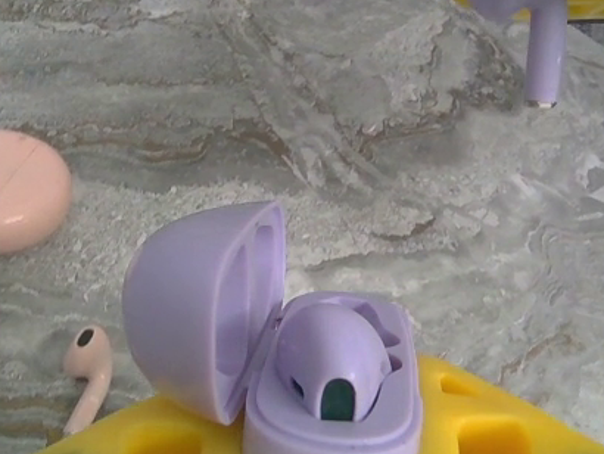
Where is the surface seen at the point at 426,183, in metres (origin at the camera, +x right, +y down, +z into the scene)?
(0.064, -0.023, 0.297)

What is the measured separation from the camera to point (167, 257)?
6.5cm

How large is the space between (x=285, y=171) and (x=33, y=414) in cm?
14.4

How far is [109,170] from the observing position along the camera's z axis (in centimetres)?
23.5

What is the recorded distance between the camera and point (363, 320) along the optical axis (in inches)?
2.71

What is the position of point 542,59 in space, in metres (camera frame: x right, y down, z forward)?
(0.044, -0.030, 0.102)

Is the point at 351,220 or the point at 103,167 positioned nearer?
the point at 103,167

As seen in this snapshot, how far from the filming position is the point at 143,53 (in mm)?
291

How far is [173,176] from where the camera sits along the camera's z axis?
24.5 cm

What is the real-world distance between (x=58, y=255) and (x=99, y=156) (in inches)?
2.05

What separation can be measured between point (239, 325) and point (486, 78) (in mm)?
371

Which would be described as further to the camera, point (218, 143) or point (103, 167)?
point (218, 143)

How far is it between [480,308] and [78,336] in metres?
0.164

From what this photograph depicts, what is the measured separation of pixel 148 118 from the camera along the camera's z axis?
0.262 meters

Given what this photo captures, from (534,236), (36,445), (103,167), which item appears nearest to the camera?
(36,445)

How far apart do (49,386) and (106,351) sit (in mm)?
19

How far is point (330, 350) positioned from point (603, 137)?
1.309 ft

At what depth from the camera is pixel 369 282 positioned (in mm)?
242

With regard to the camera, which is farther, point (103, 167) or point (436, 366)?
point (103, 167)

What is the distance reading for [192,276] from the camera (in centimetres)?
6.2

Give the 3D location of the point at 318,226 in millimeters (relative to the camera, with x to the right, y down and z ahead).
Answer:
(7, -1, 253)

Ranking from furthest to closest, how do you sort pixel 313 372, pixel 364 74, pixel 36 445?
pixel 364 74, pixel 36 445, pixel 313 372

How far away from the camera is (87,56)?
275 mm
